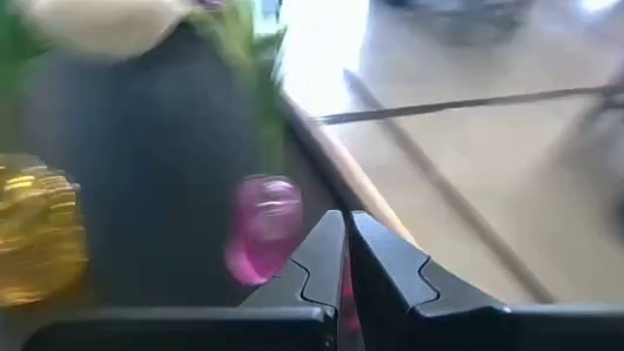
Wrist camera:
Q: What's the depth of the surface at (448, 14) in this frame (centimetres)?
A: 330cm.
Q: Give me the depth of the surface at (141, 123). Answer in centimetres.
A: 44cm.
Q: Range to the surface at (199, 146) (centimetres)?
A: 43cm.
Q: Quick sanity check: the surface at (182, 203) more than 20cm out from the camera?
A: Yes.
